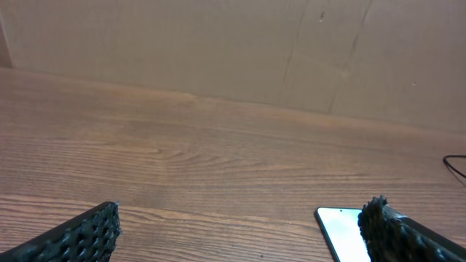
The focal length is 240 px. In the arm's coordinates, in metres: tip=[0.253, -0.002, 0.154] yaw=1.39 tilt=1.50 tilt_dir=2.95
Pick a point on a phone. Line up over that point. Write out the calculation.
Phone: pixel (337, 219)
Spot straight below the gripper: below the picture
Gap right in the picture: about 0.169 m
Gap up in the picture: about 0.146 m
Picture right, in the arm's axes = (cos(yaw), sin(yaw)) = (cos(1.39), sin(1.39)) = (0.180, 0.984)
Picture up, in the arm's axes = (-sin(yaw), cos(yaw)) = (-0.984, 0.180)
Move = gap right * picture right + gap up * picture up = 0.169 * (0.180, 0.984) + 0.146 * (-0.984, 0.180) = (-0.113, 0.193) m
Goal = tip + move = (0.253, -0.002) + (-0.113, 0.193) = (0.140, 0.191) m
Length of the move = sqrt((-0.113)^2 + 0.193^2) = 0.224 m
Lined up to begin with (within 0.02 m)? 0.224 >= 0.02, so no
